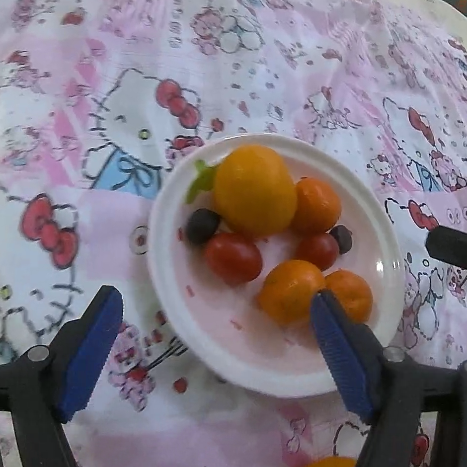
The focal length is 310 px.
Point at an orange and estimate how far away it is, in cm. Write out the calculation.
Position in the image: (253, 186)
Edges: (254, 145), (254, 237)
Size in the image = 237 - 145 = 92 px
Physical size ≈ 5.9 cm
Distance = focal length * physical size / size in the image = 310 * 5.9 / 92 = 19.9 cm
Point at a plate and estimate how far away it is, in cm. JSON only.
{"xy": [219, 323], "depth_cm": 18.5}
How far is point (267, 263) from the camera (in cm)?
22.0
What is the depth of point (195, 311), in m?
0.18
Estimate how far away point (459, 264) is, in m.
0.12
